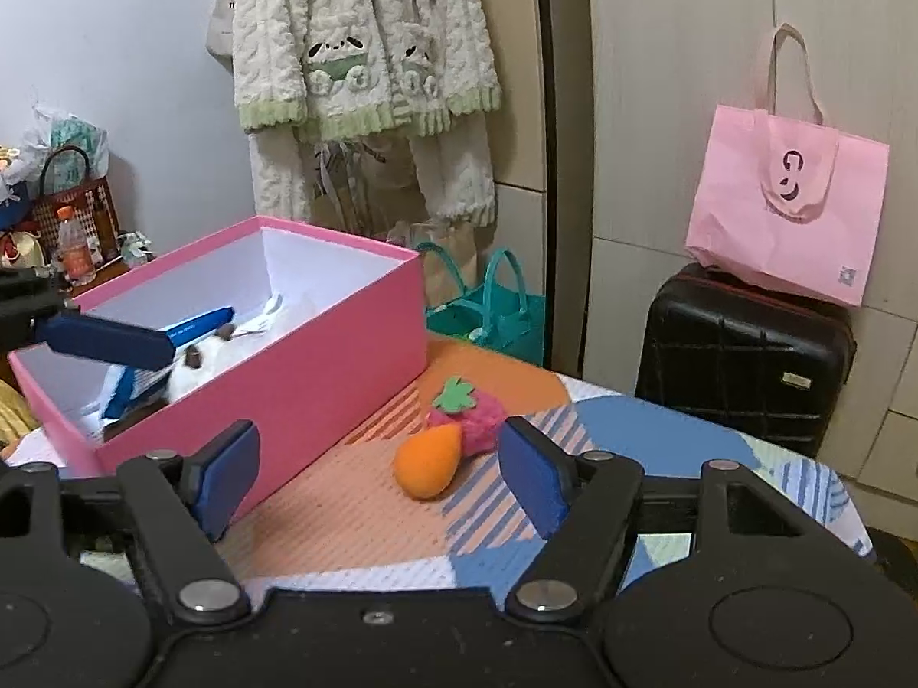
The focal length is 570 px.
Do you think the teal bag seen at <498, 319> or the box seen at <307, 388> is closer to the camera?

It's the box.

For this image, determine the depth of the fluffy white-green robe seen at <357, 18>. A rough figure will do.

I'd estimate 38 in.

